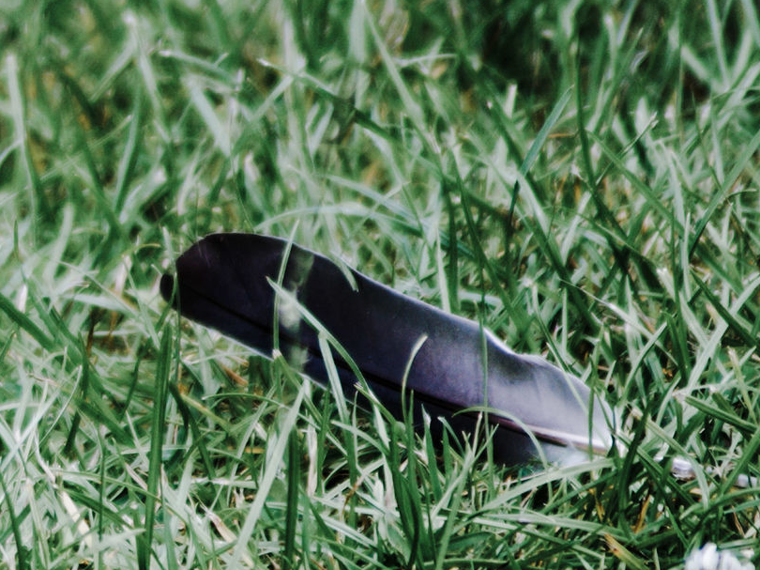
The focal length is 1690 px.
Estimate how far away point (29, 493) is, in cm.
35.8
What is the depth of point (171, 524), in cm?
36.1
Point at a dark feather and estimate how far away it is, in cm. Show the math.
Pixel: (387, 347)
Opposite edges: (178, 261), (611, 441)
Size in the image = sqrt((611 - 178)**2 + (441 - 261)**2) = 469 px
Actual size ~ 10.4 cm
Distance = focal length * actual size / size in the image = 1690 * 10.4 / 469 = 37.5 cm
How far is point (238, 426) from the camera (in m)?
0.38
